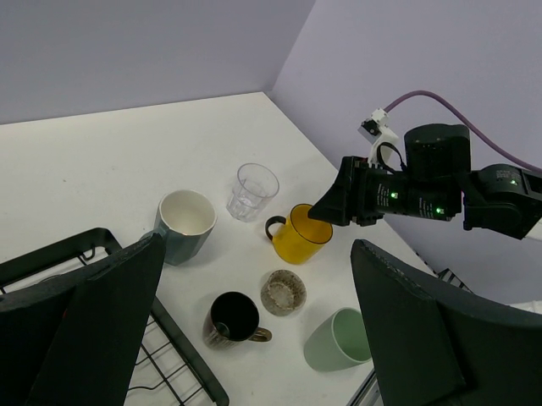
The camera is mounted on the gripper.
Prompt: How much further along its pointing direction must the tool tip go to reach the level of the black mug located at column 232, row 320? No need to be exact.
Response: Along where the gripper points, the separation between its tips and the black mug located at column 232, row 320 is 9 cm.

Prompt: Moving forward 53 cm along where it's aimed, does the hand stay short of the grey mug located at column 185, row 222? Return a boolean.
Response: false

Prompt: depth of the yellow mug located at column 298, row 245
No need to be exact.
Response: The estimated depth of the yellow mug located at column 298, row 245 from the camera is 59 cm.

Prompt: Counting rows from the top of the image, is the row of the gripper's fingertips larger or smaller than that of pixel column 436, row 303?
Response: The row number is smaller for the gripper's fingertips.

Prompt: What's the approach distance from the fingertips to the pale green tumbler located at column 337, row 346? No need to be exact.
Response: Moving straight along its axis, the tool tip reaches the level of the pale green tumbler located at column 337, row 346 after 6 cm.

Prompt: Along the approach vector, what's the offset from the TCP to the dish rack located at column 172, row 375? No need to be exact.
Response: Only counting the approach direction, the dish rack located at column 172, row 375 is forward of the fingertip plane by 2 cm.

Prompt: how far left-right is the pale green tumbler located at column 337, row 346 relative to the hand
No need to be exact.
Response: The TCP must translate sideways to align with the pale green tumbler located at column 337, row 346, by 10 cm to the right.

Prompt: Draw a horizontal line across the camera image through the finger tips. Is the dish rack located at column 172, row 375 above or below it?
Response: The dish rack located at column 172, row 375 appears below the finger tips in the camera image.

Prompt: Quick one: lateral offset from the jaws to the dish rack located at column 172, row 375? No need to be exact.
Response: Measured left/right from the fingertips, the dish rack located at column 172, row 375 sits 12 cm to the left.

